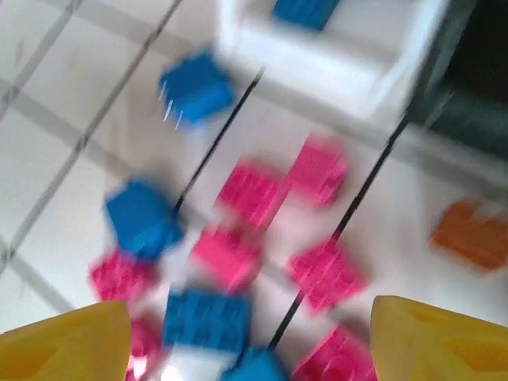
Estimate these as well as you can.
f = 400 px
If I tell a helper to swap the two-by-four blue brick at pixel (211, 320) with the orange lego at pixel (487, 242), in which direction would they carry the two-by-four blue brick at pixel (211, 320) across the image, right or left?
right
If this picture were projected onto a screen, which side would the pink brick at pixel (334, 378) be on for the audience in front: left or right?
right
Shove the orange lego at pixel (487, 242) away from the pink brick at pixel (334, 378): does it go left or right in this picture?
right
